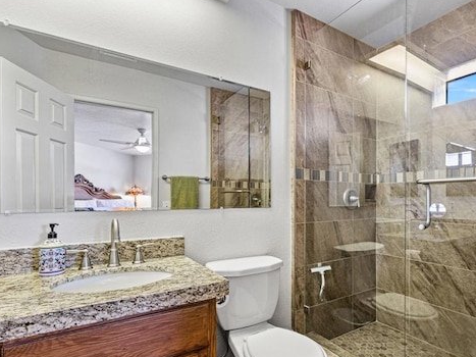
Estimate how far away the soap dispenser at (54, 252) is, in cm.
114.2
